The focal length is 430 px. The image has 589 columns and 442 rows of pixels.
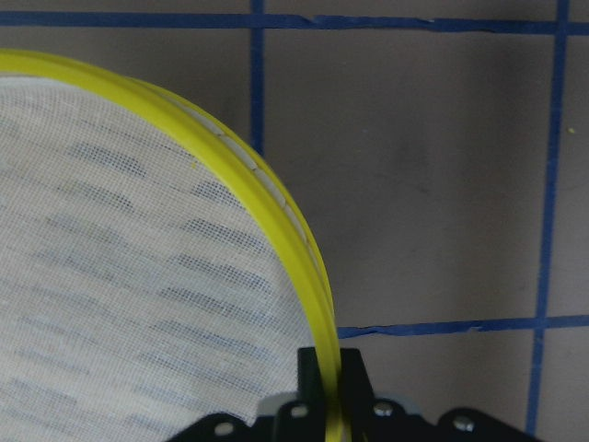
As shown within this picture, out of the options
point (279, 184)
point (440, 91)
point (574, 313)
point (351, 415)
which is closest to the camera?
point (351, 415)

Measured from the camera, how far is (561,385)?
1.221ft

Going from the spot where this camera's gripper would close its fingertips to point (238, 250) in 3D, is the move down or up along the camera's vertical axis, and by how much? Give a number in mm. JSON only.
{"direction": "up", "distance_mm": 47}

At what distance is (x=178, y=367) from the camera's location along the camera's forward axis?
0.544 ft

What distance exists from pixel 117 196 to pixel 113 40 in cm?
19.3

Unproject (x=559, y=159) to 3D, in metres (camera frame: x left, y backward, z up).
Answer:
(-0.211, -0.343, 0.049)

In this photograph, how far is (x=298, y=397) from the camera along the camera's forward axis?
0.410 ft

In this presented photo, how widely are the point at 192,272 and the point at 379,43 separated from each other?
0.24 m

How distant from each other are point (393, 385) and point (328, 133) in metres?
0.21

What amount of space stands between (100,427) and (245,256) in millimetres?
95

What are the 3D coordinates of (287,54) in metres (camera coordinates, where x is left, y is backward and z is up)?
(0.006, -0.312, 0.121)

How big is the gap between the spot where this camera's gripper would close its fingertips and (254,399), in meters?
0.03

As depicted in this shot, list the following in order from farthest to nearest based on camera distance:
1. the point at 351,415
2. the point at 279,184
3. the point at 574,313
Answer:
the point at 574,313 → the point at 279,184 → the point at 351,415

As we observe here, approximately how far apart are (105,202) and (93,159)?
0.052 feet

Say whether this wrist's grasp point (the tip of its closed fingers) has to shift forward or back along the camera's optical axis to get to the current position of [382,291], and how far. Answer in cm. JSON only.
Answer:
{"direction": "forward", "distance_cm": 18.4}

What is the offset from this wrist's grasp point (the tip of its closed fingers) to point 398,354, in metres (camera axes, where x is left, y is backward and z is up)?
(-0.073, -0.193, -0.052)

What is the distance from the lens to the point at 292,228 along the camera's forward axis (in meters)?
0.13

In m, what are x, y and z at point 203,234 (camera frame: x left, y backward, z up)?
(0.034, -0.159, -0.005)

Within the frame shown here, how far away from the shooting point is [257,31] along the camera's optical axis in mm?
308

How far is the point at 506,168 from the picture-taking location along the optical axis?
0.34m

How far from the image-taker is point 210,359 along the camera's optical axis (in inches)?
6.50

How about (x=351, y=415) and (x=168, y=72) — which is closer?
(x=351, y=415)

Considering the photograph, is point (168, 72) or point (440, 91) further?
point (440, 91)

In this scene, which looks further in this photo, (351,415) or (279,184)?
(279,184)

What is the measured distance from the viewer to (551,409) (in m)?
0.37

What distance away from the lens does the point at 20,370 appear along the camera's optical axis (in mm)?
172

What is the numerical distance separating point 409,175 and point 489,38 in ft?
0.39
